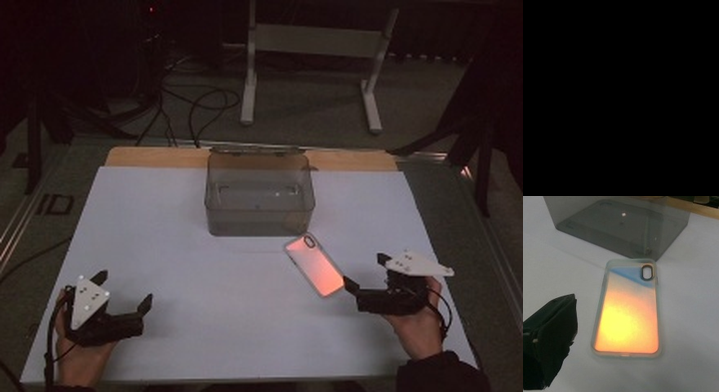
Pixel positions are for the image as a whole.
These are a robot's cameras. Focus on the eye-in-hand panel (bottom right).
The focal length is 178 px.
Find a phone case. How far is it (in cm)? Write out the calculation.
Location: (628, 318)
Edge pixels: (599, 307), (656, 307)
Apparent size = 656 − 599 = 57 px
True size ≈ 7.2 cm
Depth = focal length × true size ÷ apparent size = 178 × 7.2 ÷ 57 = 22.5 cm
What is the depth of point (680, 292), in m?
0.239
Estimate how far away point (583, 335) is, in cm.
20.0
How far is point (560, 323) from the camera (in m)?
0.072
